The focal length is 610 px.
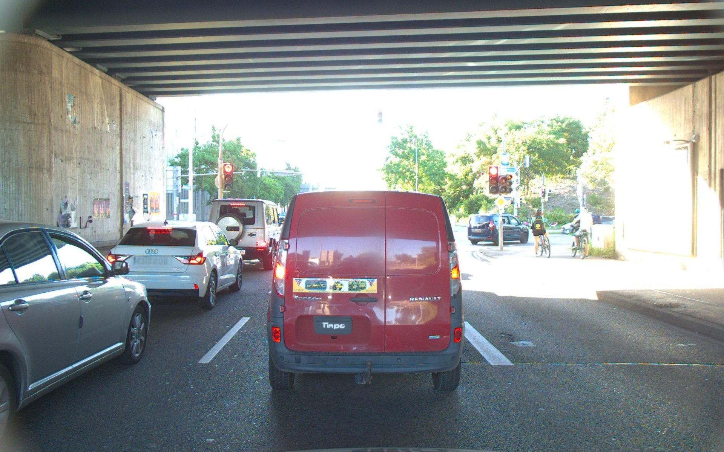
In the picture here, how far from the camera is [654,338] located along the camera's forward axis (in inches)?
318

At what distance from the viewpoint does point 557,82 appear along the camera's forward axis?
18.3 metres

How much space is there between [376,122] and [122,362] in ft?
68.0

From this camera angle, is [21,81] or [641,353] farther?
[21,81]

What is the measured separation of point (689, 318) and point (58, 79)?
41.4 feet

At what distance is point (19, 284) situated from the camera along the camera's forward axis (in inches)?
186

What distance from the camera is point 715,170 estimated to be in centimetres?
1467

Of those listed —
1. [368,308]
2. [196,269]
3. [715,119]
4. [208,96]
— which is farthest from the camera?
[208,96]

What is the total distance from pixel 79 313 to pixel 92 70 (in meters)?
11.4

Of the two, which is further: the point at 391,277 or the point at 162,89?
the point at 162,89

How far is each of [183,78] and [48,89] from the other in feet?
18.1

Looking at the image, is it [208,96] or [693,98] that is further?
[208,96]

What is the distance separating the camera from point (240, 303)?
11.1 meters

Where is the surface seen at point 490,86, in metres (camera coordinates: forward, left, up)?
(18.45, -3.72, 3.92)

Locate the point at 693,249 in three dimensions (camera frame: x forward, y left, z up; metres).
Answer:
(15.37, -8.22, -0.66)

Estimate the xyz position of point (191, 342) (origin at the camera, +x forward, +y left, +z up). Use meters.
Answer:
(7.58, 2.19, -1.42)

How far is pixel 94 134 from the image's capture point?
14.6 m

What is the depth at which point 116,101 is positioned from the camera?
16.0 m

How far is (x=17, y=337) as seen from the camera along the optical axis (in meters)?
3.97

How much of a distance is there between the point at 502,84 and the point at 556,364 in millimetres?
13140

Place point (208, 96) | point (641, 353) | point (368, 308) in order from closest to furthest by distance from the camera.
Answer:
point (368, 308) → point (641, 353) → point (208, 96)

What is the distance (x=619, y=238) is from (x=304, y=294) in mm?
17174

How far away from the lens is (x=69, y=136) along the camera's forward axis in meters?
13.3
